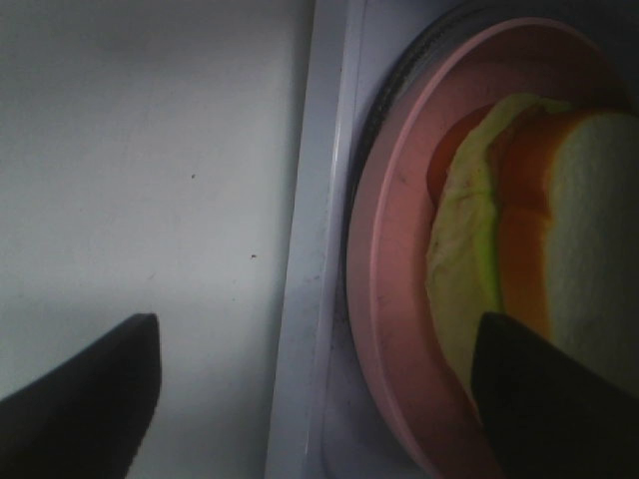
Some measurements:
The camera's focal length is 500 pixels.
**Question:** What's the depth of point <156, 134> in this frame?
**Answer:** 21.0cm.

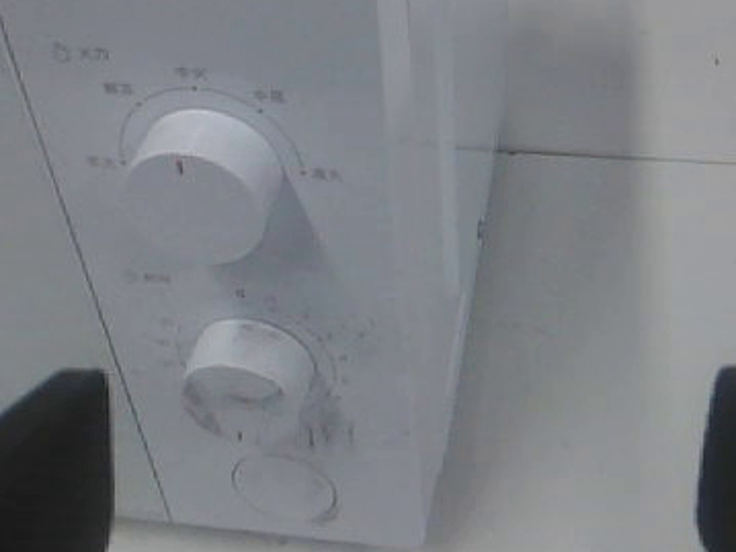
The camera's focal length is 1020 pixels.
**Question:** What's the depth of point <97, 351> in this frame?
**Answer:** 32.5cm.

